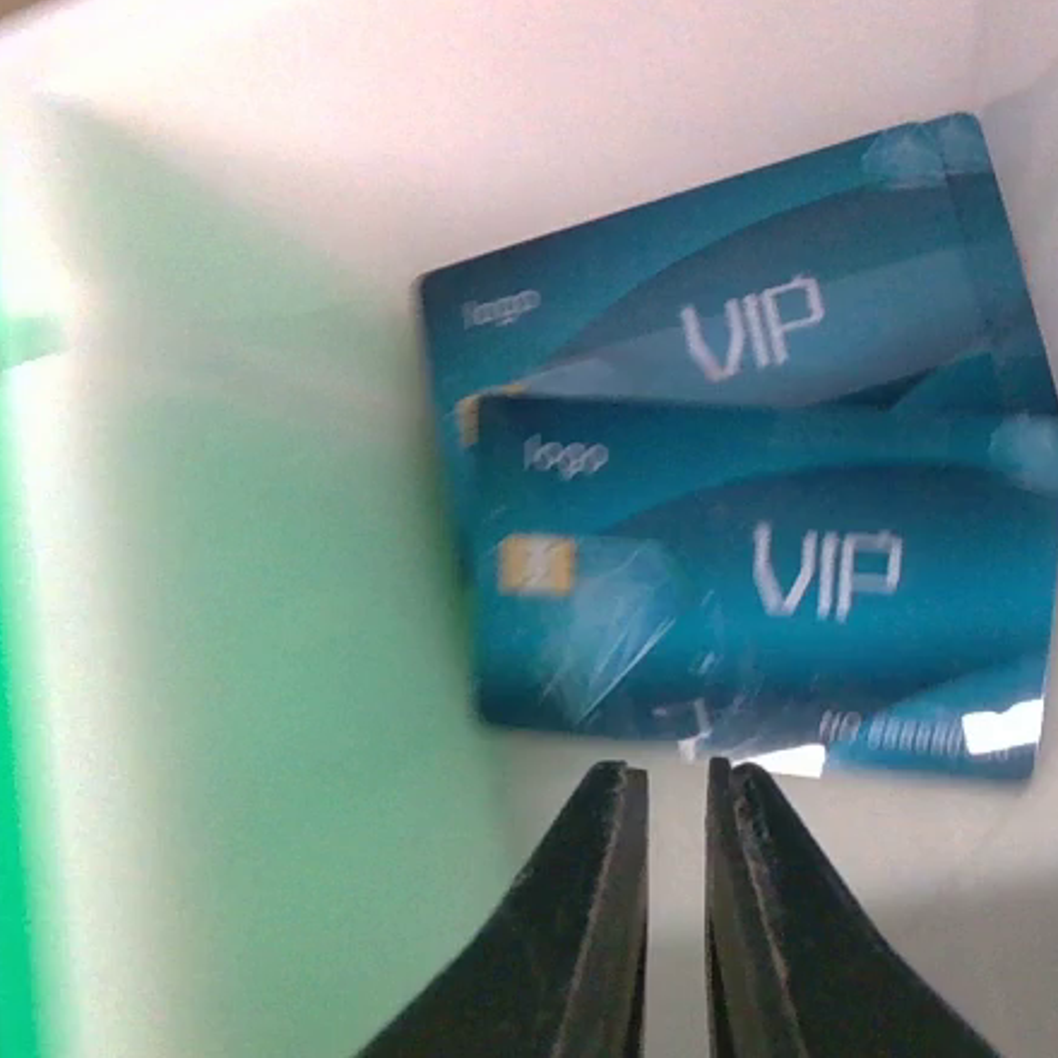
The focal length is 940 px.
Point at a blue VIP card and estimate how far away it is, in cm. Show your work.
Position in the image: (744, 583)
Edge pixels: (473, 570), (1054, 599)
Size in pixels = √((1054 − 473)² + (599 − 570)²) = 582 px
True size ≈ 8.5 cm
Distance = focal length × true size / size in pixels = 940 × 8.5 / 582 = 13.7 cm
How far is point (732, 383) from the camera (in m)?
0.138
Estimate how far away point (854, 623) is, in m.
0.132
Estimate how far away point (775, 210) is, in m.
0.139
